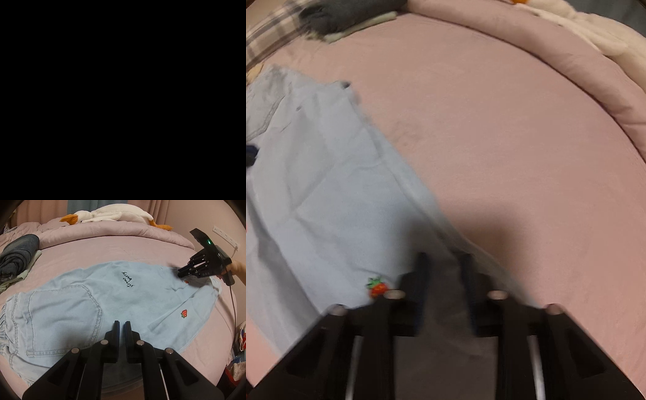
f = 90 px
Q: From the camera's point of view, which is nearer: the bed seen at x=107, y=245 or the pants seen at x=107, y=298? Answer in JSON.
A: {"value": "pants"}
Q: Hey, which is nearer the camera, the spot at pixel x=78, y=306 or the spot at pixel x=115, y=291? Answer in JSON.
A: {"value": "spot at pixel x=78, y=306"}
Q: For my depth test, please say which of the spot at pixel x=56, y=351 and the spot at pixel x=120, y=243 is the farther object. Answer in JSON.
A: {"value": "spot at pixel x=120, y=243"}
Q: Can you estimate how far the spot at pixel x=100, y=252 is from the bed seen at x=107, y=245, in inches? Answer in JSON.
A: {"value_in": 2.3}
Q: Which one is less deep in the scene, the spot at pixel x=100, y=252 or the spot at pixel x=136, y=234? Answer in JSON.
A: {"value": "spot at pixel x=100, y=252"}
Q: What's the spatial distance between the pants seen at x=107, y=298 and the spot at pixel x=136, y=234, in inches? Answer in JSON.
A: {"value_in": 18.2}
